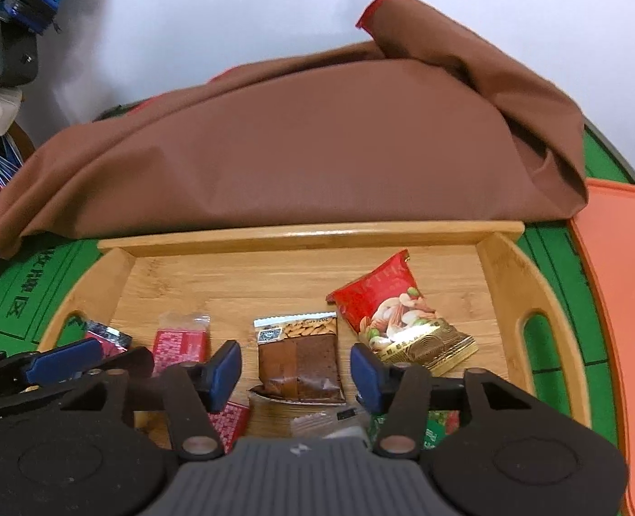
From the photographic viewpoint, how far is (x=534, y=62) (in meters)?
0.57

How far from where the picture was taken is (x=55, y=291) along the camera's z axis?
28.2 cm

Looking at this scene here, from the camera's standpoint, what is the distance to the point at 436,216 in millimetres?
258

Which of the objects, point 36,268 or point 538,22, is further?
point 538,22

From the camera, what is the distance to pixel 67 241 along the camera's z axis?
0.33 m

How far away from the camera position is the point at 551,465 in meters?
0.04

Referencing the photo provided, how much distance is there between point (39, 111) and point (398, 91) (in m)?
1.10

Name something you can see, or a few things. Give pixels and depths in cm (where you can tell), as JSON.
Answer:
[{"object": "wooden tray", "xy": [305, 238], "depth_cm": 25.6}, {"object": "brown snack bar", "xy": [300, 363], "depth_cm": 18.5}, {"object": "big brown cloth", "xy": [305, 150], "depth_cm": 28.9}, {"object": "orange mat", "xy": [622, 295]}]

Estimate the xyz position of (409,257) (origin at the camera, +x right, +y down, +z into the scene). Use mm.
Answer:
(69, -1, 248)

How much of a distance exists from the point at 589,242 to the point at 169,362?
0.36 metres

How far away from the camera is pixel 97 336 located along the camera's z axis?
19.6cm

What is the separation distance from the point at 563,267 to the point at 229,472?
0.30m

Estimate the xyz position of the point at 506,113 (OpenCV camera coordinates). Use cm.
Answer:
(21.8, -16.6, 32.1)

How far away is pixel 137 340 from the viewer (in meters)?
0.22

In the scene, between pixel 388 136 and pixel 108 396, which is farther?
pixel 388 136

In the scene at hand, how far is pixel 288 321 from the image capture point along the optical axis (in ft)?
0.72

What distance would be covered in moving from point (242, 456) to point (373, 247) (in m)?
0.22
